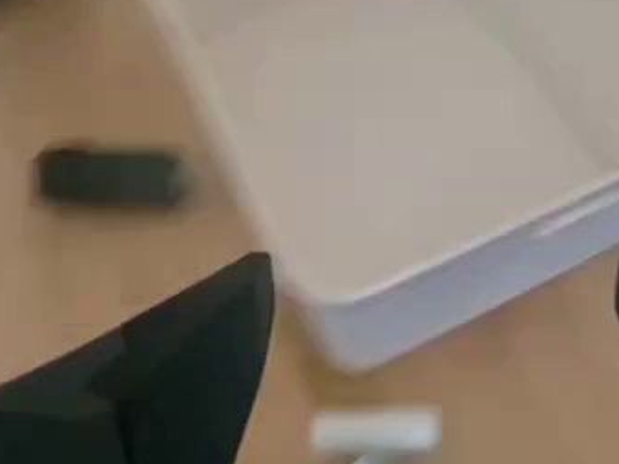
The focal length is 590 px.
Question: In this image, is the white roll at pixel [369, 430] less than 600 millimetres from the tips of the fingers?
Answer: yes

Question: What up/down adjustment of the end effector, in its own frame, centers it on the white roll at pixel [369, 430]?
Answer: 211 millimetres down

